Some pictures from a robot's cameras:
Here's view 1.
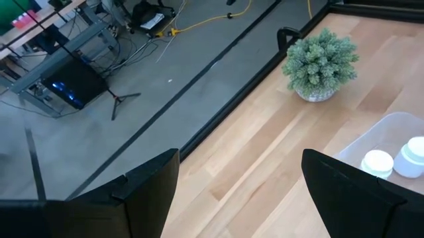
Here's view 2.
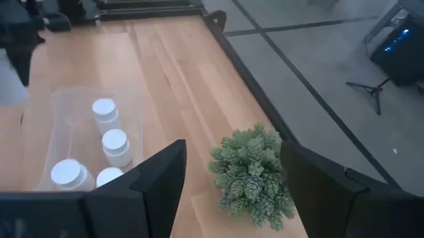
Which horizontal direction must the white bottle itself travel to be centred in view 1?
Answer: left
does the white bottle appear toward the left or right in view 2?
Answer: left
